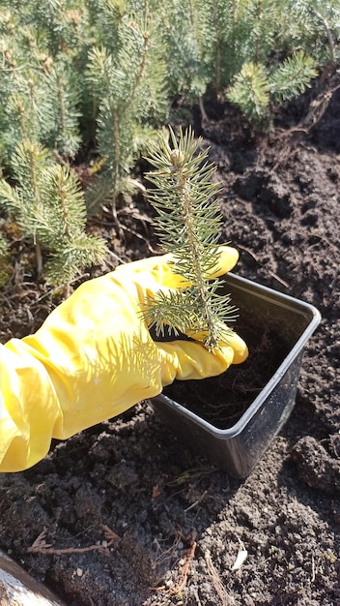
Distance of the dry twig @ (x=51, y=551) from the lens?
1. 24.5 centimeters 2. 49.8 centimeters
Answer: 2
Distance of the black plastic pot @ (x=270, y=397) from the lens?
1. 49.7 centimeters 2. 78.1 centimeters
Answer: 1
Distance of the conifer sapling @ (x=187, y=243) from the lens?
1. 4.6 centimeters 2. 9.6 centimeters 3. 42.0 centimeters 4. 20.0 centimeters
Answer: 3
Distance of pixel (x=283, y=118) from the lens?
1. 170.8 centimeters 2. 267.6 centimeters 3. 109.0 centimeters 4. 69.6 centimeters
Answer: 4
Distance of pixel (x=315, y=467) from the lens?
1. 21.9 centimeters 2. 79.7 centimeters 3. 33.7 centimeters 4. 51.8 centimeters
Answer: 4
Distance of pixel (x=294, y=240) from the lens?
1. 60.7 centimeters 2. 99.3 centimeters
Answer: 1
